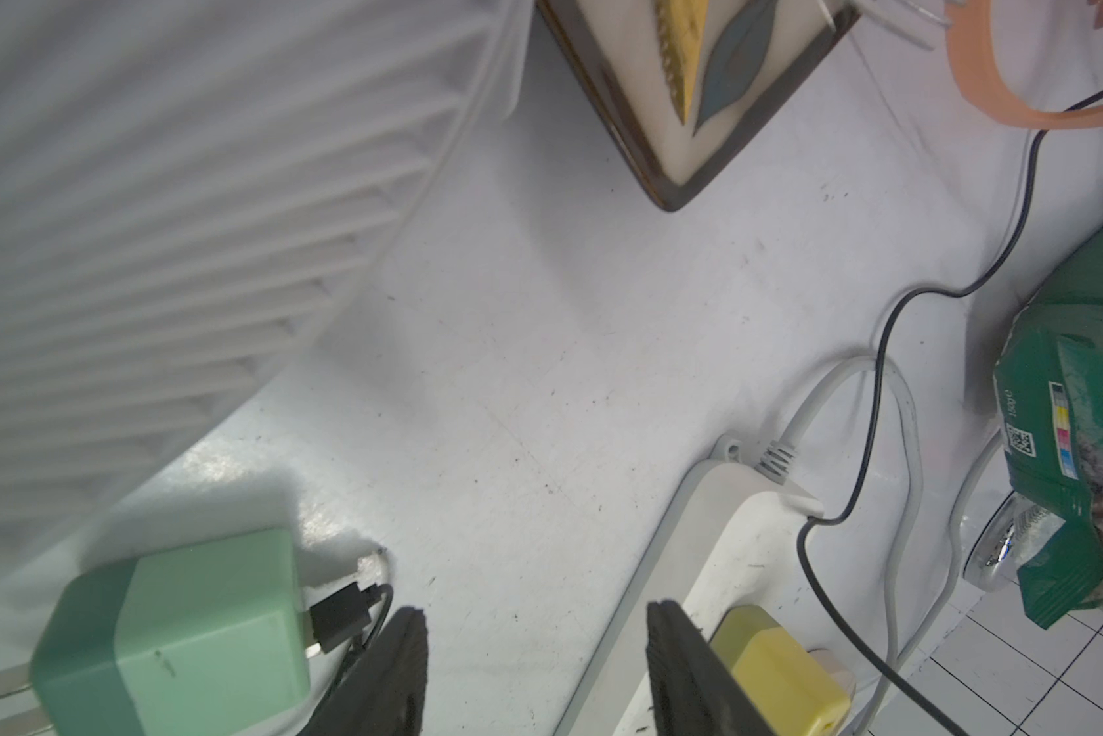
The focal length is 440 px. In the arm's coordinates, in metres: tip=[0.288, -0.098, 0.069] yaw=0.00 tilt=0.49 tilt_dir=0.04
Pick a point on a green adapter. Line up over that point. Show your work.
Green adapter: pixel (168, 658)
Going straight down, the gripper lands at: (432, 471)
Error right in the picture ≈ -0.067 m
Error up in the picture ≈ -0.007 m
Picture right, in the arm's axes = (cos(yaw), sin(yaw)) = (cos(0.00), sin(0.00)) = (1.000, 0.000)
Picture up, in the arm's axes = (-sin(yaw), cos(yaw)) = (0.000, 1.000)
Move = error right × picture right + error up × picture up = -0.067 × (1.000, 0.000) + (-0.007) × (0.000, 1.000) = (-0.067, -0.007) m
New position = tip + move = (0.288, -0.098) + (-0.067, -0.007) = (0.221, -0.105) m
Distance to move = √((-0.067)² + (-0.007)²) = 0.067 m
Already lined up (within 0.02 m)? 0.067 ≥ 0.02, so no
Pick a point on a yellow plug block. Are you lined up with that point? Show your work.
Yellow plug block: pixel (790, 688)
Going straight down, the gripper lands at: (432, 471)
Error right in the picture ≈ 0.124 m
Error up in the picture ≈ -0.105 m
Picture right, in the arm's axes = (cos(yaw), sin(yaw)) = (cos(0.00), sin(0.00)) = (1.000, 0.000)
Picture up, in the arm's axes = (-sin(yaw), cos(yaw)) = (0.000, 1.000)
Move = error right × picture right + error up × picture up = 0.124 × (1.000, 0.000) + (-0.105) × (0.000, 1.000) = (0.124, -0.105) m
New position = tip + move = (0.288, -0.098) + (0.124, -0.105) = (0.412, -0.203) m
Distance to move = √(0.124² + (-0.105)²) = 0.162 m
Lined up (within 0.02 m)? 0.162 ≥ 0.02, so no
